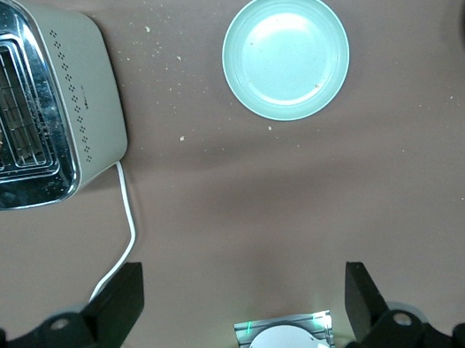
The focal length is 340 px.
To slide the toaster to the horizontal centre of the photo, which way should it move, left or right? right
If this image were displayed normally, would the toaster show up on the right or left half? left
